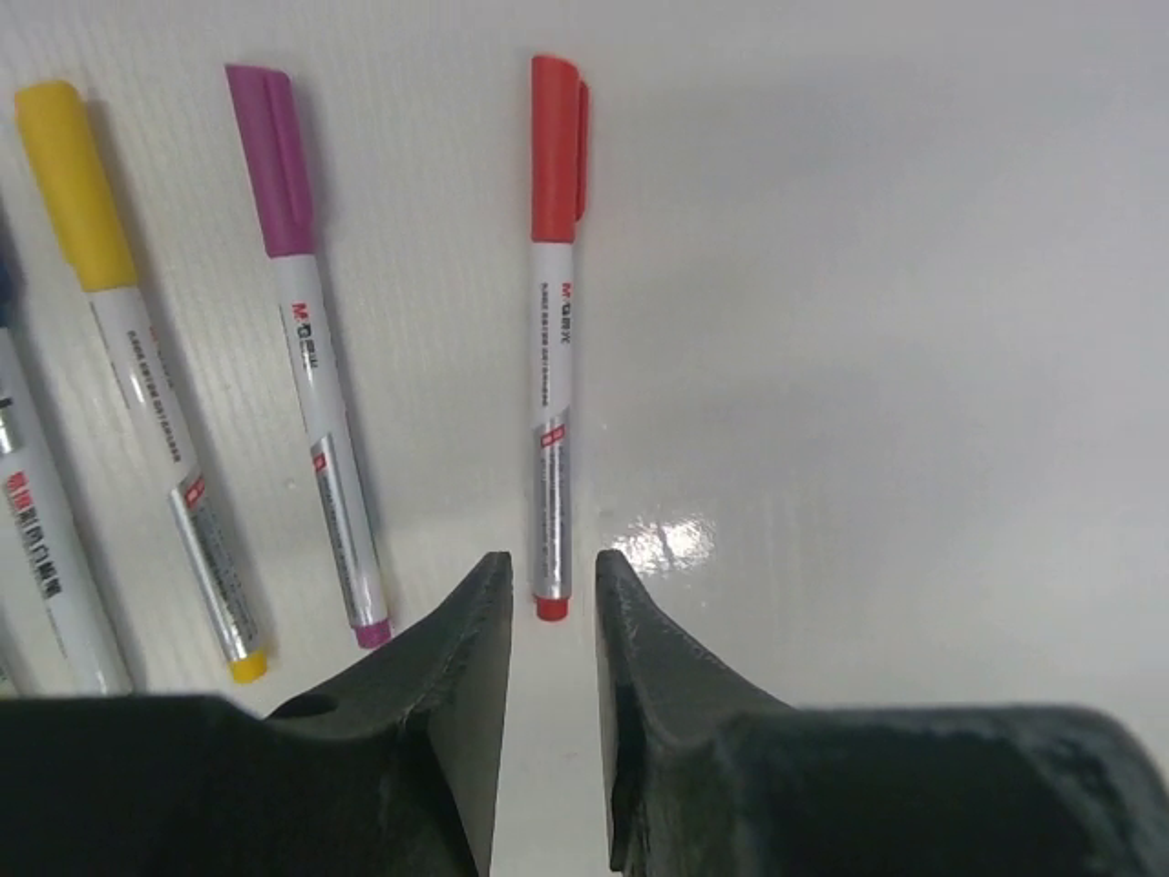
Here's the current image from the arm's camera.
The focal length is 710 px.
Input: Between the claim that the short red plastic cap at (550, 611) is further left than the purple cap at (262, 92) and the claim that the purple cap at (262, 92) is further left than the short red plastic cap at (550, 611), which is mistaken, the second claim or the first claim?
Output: The first claim
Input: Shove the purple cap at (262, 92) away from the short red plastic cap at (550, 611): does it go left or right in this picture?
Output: Left
